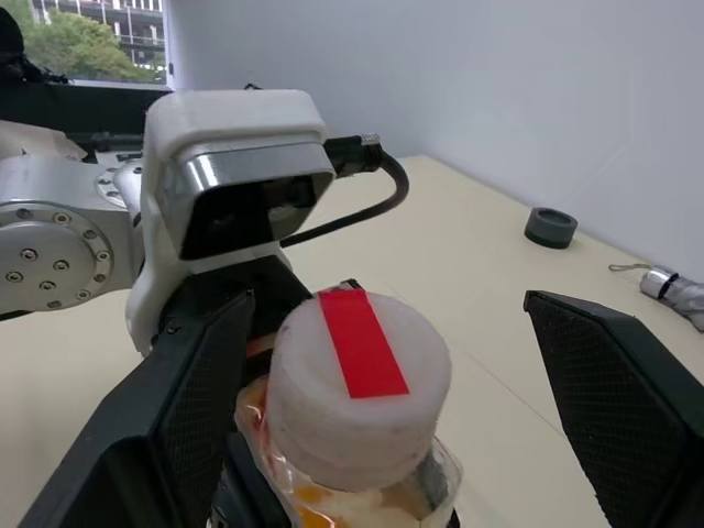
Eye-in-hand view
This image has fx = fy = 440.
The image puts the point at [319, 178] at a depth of 12.0 cm.
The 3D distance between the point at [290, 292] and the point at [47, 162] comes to 12.5 cm.
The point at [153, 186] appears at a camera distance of 11.9 cm.
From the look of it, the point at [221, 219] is 11.7 cm from the camera.
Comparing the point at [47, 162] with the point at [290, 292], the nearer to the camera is the point at [290, 292].
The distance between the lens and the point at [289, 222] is 14.1 cm.
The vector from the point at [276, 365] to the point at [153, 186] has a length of 6.2 cm.
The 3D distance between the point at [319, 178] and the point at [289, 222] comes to 2.6 cm.
